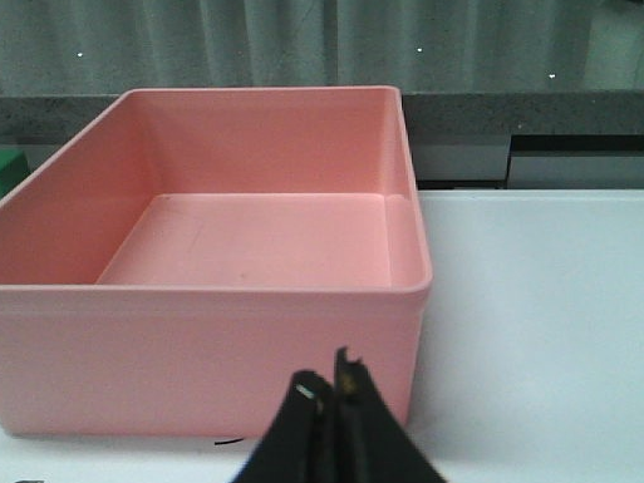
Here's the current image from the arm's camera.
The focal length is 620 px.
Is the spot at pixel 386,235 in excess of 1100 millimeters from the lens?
No.
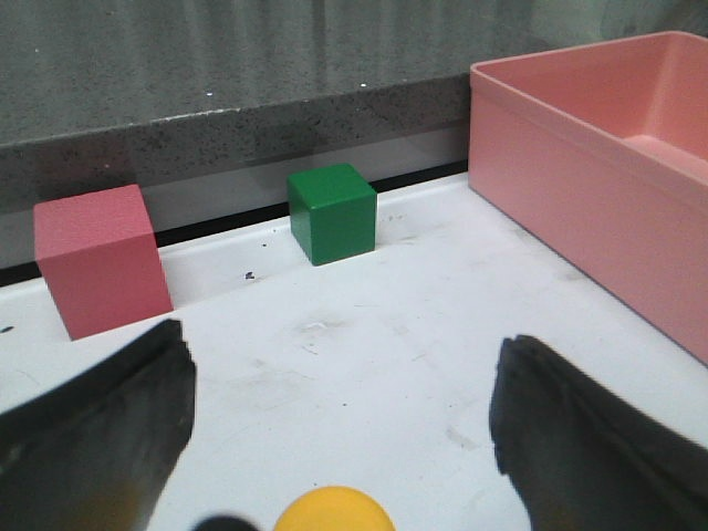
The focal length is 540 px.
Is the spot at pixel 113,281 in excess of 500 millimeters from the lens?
No.
